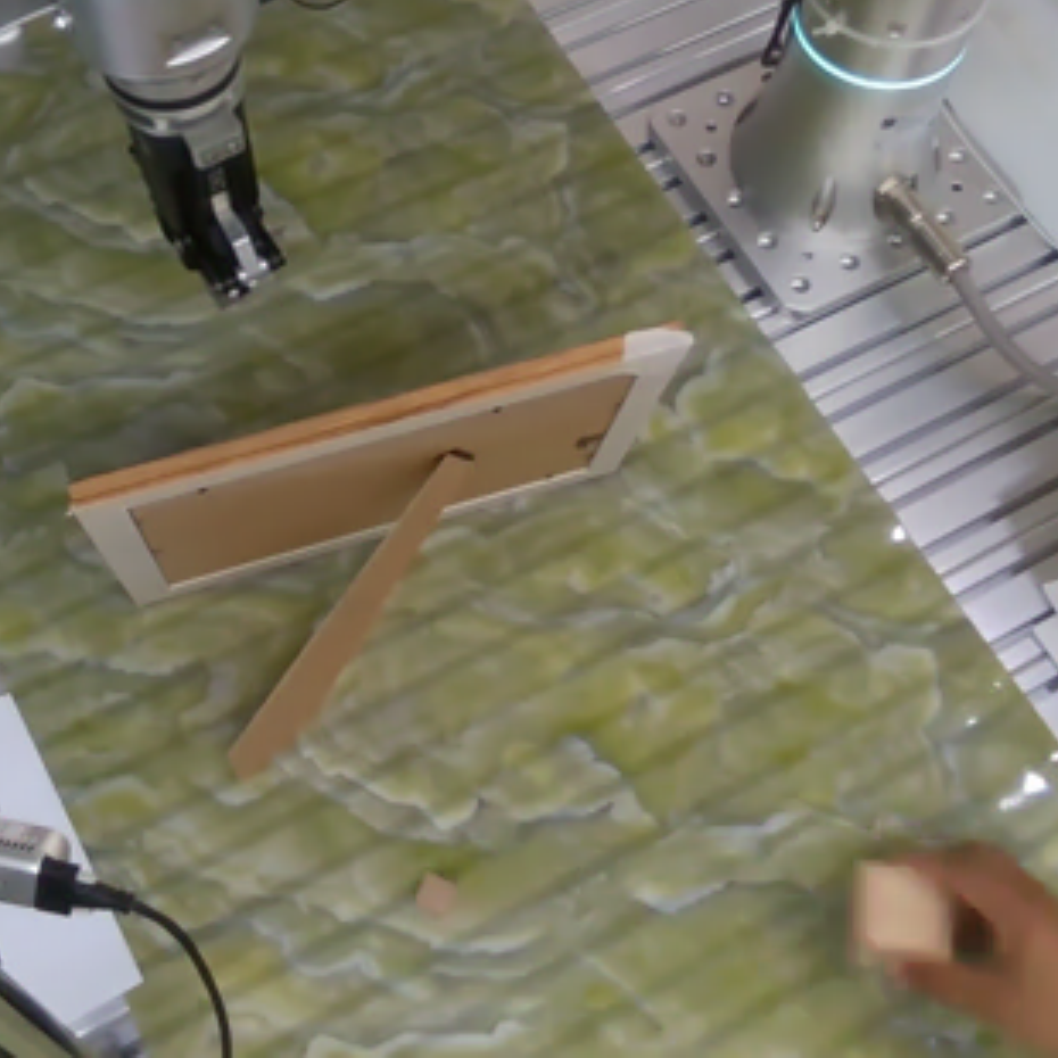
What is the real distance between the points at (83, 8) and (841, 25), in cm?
55.2
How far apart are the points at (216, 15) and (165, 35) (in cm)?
2.6
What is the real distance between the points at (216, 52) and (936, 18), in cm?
52.1
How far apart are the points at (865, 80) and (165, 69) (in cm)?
54.3
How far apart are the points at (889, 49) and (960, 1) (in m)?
0.054
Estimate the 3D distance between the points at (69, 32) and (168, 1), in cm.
6.3
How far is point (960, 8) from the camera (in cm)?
103.5
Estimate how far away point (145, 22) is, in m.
0.706
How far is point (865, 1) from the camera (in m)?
1.029
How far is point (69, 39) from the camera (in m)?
0.738
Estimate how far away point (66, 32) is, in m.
0.736
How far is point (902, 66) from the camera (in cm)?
107.0
